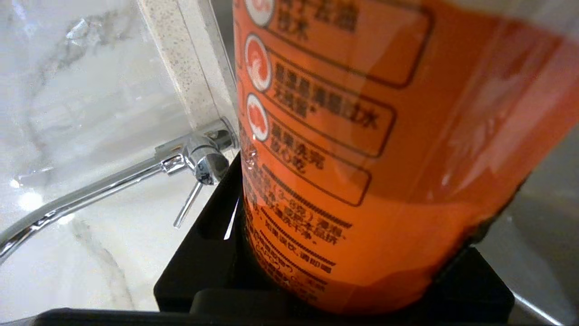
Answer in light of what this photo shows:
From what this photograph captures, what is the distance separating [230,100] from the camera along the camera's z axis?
0.377m

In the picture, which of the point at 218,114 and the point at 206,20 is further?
the point at 218,114

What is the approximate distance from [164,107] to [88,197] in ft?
0.524

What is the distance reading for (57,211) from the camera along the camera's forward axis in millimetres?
360

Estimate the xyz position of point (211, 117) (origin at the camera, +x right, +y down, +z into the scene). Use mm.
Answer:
(-123, -76, 452)

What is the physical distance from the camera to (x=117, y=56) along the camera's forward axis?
38.4cm

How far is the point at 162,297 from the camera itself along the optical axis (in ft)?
0.212

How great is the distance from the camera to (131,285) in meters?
0.517

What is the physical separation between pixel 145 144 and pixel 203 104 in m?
0.107

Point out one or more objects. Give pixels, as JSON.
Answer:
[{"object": "bottle", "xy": [361, 136]}]

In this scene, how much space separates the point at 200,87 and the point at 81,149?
0.185 metres

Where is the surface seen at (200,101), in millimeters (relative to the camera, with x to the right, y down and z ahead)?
(-138, -99, 448)

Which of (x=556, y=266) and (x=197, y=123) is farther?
(x=197, y=123)

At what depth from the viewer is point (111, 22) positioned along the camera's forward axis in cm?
36.7

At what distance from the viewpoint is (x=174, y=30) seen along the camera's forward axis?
0.392 m

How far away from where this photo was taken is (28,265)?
431mm

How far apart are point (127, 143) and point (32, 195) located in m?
0.139
